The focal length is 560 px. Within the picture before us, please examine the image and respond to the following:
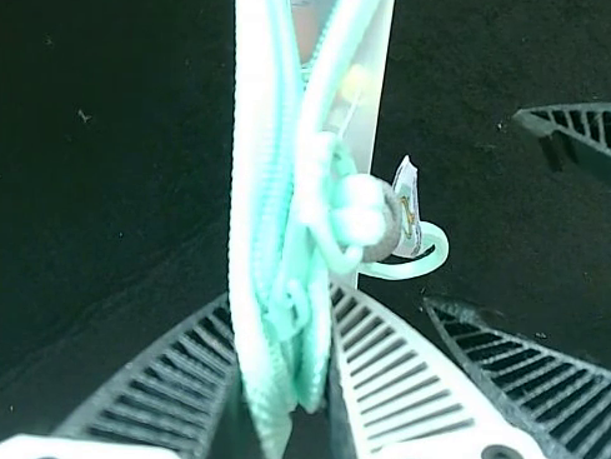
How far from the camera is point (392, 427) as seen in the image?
0.087 metres

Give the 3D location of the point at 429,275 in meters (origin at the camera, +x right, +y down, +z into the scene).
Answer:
(0.065, 0.024, 0.293)

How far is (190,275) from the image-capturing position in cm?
32.4

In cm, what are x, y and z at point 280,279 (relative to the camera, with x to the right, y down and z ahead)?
(-0.5, 0.9, 10.8)

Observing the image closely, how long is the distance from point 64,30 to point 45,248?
13.4 centimetres

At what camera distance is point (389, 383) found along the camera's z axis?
9.5 cm

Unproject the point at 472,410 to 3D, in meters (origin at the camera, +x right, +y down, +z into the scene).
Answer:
(0.026, 0.028, 0.086)

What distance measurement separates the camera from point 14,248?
1.148 ft

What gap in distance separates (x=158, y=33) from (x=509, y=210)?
0.749 feet

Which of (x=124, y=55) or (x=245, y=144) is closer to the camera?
(x=245, y=144)

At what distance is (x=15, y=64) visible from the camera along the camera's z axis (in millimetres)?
361

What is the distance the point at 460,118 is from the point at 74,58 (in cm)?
23.6

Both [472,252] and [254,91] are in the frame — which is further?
[472,252]

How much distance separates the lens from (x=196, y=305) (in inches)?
12.63

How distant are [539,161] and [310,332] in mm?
218

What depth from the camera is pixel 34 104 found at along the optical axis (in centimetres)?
35.5

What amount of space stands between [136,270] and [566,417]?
0.876 ft

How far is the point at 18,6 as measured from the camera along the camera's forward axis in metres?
0.364

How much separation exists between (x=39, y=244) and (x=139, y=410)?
0.286m

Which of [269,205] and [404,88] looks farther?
[404,88]

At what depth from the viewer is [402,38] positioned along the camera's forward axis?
0.305 meters
